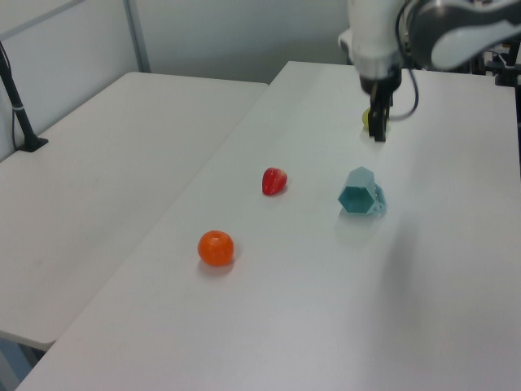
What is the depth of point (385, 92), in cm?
89.4
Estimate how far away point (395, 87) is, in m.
0.89
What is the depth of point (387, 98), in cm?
93.0
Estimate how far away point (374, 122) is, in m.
0.92
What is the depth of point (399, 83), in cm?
89.6
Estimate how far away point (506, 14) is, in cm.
68.4
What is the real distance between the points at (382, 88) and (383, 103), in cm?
3.9
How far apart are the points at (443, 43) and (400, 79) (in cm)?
19.7
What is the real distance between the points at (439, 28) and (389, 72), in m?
0.16
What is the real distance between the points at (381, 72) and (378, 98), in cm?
7.1
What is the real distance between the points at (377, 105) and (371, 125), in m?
0.04
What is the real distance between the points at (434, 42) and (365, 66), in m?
0.16
